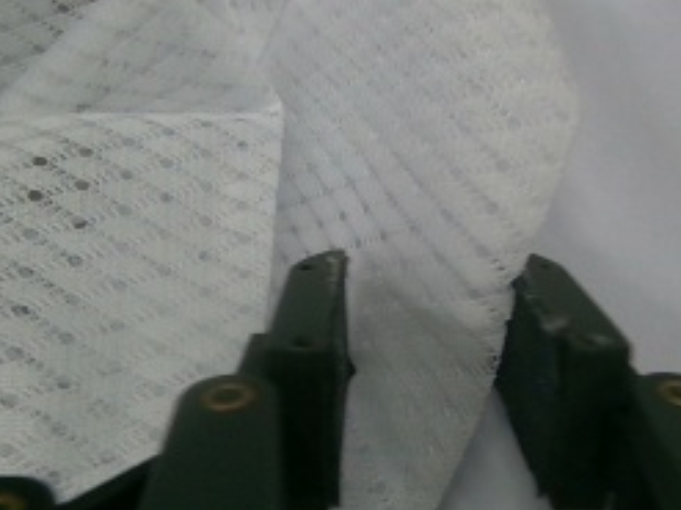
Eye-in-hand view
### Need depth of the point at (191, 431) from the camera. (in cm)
6.7 cm

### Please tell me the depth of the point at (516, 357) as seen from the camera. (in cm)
9.5 cm

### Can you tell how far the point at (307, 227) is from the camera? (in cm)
16.3 cm

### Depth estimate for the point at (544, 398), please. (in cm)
8.2 cm

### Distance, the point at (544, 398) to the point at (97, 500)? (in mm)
58 mm

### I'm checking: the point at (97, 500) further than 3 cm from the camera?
yes

